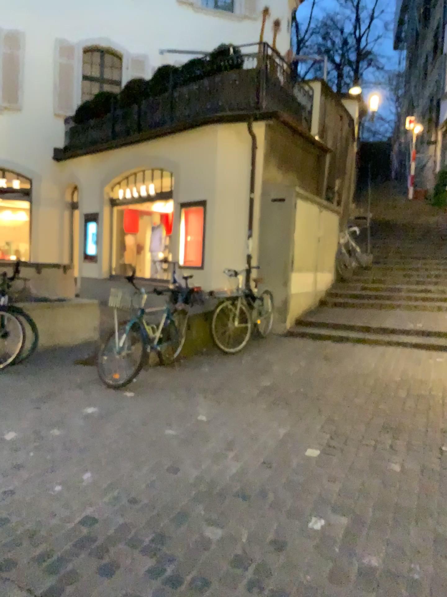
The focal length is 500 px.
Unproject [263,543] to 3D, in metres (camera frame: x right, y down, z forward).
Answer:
(0.19, 1.18, 2.35)

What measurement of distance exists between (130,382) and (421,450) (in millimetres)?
2581

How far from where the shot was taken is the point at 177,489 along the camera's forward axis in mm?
2818

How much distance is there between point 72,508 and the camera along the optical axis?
259 cm

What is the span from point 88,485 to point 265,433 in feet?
4.43

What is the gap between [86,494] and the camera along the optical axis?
2.73 metres

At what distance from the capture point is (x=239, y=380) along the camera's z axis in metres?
4.87

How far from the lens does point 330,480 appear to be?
2963 millimetres

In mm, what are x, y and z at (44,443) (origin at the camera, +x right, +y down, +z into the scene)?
(-1209, 1023, 3377)

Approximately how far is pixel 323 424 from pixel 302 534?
1475mm

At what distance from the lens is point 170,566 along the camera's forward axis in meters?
2.19

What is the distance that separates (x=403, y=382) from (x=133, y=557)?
338 centimetres

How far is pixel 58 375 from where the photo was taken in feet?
16.1

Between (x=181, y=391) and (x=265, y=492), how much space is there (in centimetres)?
184

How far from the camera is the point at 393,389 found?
4641 mm

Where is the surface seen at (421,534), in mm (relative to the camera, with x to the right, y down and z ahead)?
(977, 1188, 2447)

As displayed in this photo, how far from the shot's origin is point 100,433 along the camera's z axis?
357 cm
